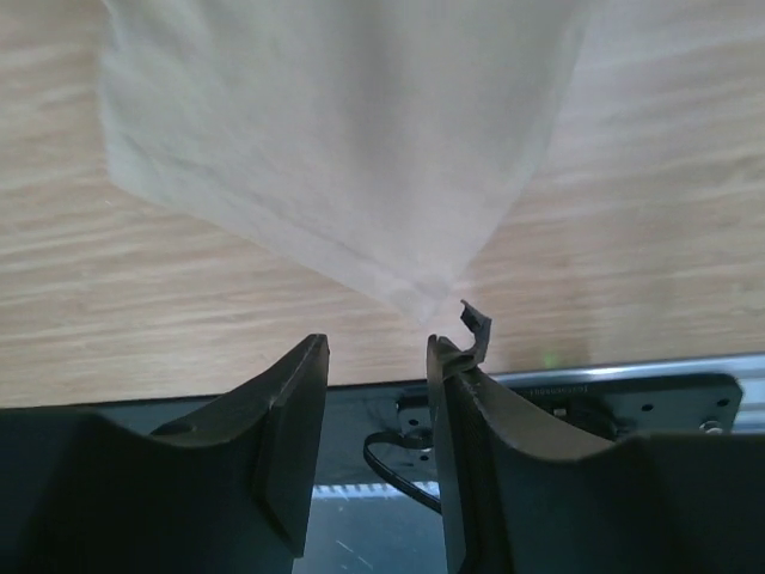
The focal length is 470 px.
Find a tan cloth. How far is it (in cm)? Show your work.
Location: (365, 136)
Edge pixels: (109, 159), (540, 159)
Size in pixels = 540 - 109 = 431 px
Real size: about 20.0 cm
Depth = focal length * real size / size in pixels = 470 * 20.0 / 431 = 21.8 cm
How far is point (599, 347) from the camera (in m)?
0.264
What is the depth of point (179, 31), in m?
0.183
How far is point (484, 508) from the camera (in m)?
0.066
